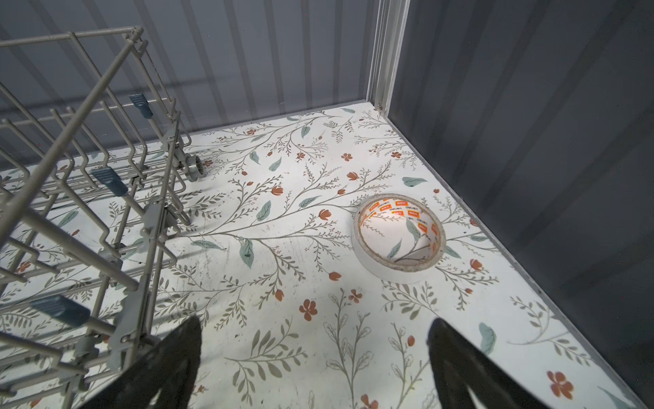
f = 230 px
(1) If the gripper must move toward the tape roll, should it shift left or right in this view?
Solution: right
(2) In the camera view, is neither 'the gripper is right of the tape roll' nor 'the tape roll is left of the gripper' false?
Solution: no
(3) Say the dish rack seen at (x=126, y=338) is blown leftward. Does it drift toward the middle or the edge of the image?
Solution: the edge
